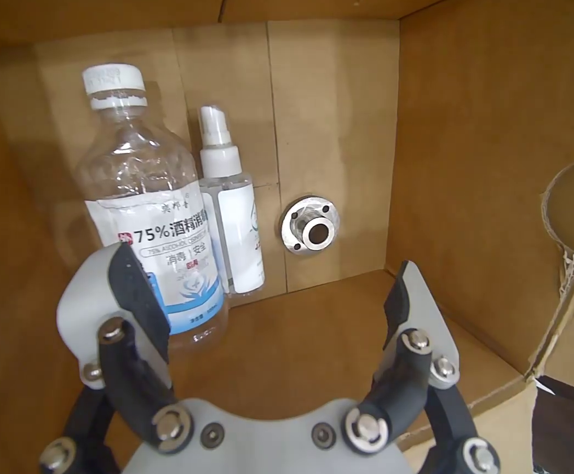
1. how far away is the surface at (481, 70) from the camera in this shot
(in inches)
Roughly 6.3 in.
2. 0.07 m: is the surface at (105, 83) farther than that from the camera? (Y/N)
Y.
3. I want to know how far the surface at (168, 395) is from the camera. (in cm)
Roughly 6.4 cm.
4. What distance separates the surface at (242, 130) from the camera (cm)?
Roughly 19.7 cm.
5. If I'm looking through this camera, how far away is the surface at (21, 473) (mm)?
Roughly 92 mm.
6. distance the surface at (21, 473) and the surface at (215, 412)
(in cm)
Roughly 12.8 cm.
